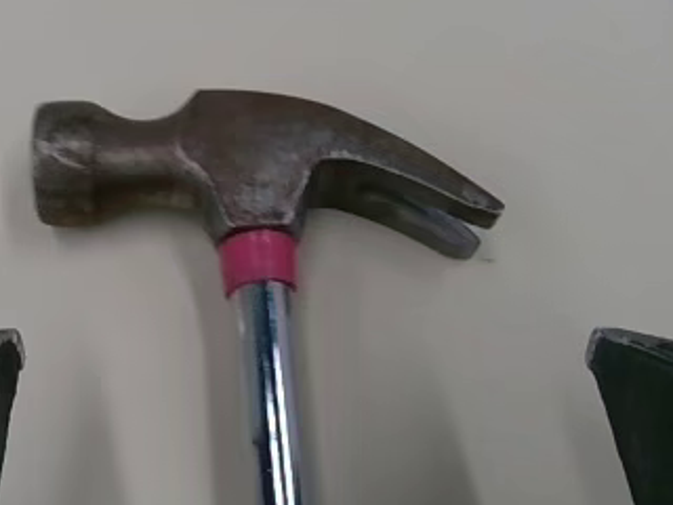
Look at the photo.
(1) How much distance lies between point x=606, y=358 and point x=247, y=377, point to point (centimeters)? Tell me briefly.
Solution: The direct distance between point x=606, y=358 and point x=247, y=377 works out to 5.0 cm.
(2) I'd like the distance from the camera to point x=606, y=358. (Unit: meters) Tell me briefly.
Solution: The depth of point x=606, y=358 is 0.102 m.
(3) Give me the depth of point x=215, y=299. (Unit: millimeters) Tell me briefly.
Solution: Point x=215, y=299 has a depth from the camera of 137 mm.
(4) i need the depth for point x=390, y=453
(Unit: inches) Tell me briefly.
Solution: The camera sees point x=390, y=453 at a depth of 5.0 in.
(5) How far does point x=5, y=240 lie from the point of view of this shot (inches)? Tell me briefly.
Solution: Along the camera's viewing axis, point x=5, y=240 is 5.4 in out.
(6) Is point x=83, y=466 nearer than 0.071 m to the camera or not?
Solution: no
